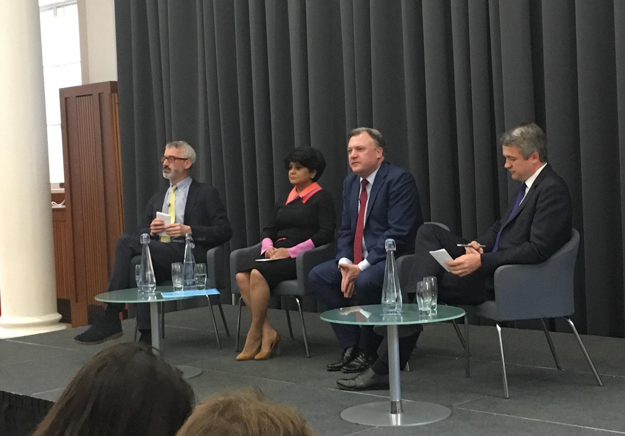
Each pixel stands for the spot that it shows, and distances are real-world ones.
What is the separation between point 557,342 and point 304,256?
143cm

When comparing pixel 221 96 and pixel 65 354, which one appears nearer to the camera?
pixel 65 354

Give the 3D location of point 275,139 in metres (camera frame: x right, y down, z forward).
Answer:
(-0.27, -0.57, 6.04)

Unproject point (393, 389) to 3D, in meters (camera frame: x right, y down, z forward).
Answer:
(0.31, 0.66, 3.23)

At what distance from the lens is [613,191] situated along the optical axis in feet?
14.8

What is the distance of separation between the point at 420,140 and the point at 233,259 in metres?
1.39

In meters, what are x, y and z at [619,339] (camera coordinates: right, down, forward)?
(1.64, 0.65, 4.46)

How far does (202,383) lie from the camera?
404 cm

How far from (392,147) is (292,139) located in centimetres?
93

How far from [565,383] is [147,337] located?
2414 millimetres

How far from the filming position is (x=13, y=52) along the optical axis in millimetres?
5988

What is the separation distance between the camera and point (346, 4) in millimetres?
5566

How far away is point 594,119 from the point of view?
14.7ft

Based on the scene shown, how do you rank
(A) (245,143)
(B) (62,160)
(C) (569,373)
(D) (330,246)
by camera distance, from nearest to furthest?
(C) (569,373), (D) (330,246), (A) (245,143), (B) (62,160)

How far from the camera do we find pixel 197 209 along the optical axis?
5.12 m

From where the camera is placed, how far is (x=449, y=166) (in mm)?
5094

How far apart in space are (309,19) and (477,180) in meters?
1.73

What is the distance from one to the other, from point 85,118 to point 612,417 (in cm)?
535

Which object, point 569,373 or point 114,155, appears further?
point 114,155

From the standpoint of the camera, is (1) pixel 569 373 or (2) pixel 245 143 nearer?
(1) pixel 569 373

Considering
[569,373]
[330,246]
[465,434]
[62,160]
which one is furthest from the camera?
[62,160]

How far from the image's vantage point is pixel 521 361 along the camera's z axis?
4090 mm

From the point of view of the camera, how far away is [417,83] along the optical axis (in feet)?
17.2
